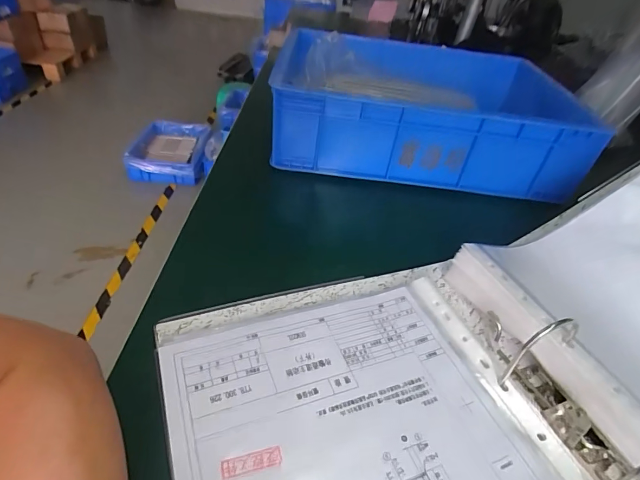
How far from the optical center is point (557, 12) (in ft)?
3.40

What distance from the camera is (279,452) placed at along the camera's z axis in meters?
0.24

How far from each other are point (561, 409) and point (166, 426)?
26.0 centimetres

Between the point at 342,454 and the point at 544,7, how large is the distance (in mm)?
1235

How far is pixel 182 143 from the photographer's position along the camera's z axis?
1.78 m

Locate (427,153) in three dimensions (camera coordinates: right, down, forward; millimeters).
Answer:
(131, -106, 481)

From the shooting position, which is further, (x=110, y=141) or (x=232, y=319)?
(x=110, y=141)

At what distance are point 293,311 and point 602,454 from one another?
0.765 ft

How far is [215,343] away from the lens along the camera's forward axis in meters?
0.29

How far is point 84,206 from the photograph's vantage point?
1612mm

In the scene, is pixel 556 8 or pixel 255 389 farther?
pixel 556 8

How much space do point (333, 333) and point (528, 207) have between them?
348 millimetres

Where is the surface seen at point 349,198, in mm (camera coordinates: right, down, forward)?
(41, -58, 541)

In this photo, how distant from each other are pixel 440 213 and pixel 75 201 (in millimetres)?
1598

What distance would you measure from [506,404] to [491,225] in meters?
0.32

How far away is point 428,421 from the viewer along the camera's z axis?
26.5 cm

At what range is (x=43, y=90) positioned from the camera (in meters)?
1.90

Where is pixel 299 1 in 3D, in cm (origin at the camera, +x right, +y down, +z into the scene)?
(-8.4, -100.4, 164.9)

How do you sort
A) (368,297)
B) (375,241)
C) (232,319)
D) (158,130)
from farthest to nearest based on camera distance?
1. (158,130)
2. (375,241)
3. (368,297)
4. (232,319)

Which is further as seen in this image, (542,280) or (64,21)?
(64,21)

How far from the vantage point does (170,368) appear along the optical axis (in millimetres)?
272

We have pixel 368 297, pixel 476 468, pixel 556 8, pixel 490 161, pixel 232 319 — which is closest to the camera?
pixel 476 468

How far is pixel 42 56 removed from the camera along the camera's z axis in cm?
192.4
